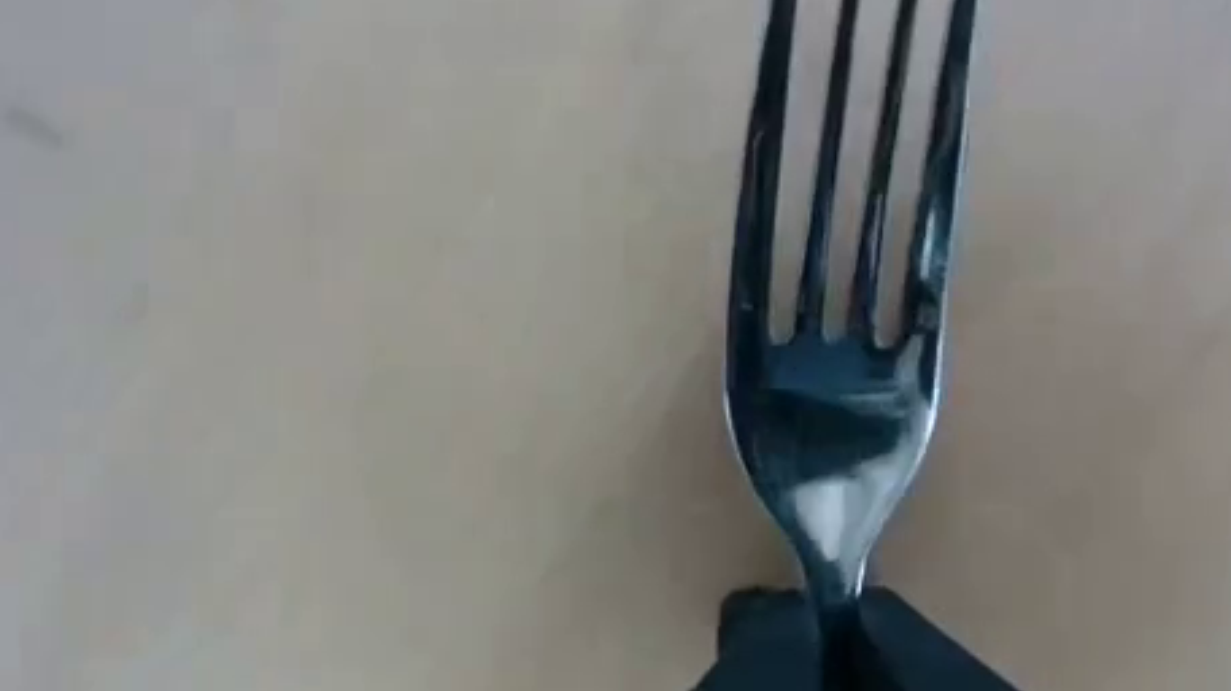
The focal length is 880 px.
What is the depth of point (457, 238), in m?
0.099
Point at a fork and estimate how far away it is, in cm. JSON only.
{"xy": [832, 398], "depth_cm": 9.4}
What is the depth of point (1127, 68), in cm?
9.8
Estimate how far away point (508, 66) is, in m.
0.096
